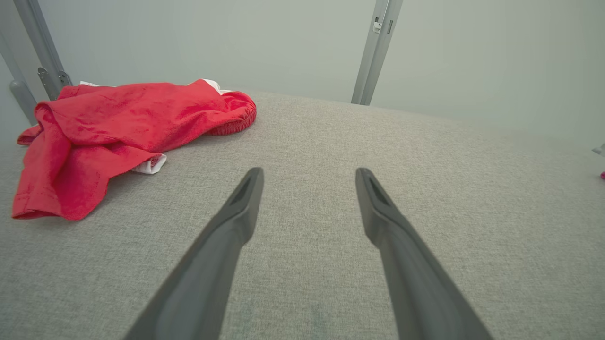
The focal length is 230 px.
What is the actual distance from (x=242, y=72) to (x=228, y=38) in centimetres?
10.3

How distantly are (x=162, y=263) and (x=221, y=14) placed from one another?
0.692 meters

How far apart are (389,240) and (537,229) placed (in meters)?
0.280

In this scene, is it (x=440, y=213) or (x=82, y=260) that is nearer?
(x=82, y=260)

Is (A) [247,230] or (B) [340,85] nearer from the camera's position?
(A) [247,230]

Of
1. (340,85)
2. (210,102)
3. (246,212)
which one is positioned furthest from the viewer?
(340,85)

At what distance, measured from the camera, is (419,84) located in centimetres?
74.4

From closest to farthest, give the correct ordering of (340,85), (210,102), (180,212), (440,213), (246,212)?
(246,212) → (180,212) → (440,213) → (210,102) → (340,85)

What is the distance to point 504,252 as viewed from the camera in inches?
8.18

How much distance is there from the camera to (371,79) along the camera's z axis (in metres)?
0.742

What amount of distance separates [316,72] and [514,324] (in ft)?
2.306

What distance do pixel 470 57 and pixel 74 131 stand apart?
0.917 m

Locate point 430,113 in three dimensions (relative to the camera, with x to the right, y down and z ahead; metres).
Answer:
(0.452, -0.172, 0.797)

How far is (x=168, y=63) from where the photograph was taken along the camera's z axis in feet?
2.381

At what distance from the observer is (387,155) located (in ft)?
0.994

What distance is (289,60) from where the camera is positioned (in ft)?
2.317

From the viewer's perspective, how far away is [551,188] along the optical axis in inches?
11.66

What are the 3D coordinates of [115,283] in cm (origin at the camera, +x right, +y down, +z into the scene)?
(-13.1, 8.6, 15.6)

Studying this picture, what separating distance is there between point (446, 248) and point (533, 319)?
79 mm

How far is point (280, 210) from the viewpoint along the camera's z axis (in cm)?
21.6

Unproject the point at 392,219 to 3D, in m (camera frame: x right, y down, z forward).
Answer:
(0.030, 0.019, 0.076)

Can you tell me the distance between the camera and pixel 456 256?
0.200m

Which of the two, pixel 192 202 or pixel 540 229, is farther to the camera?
pixel 540 229
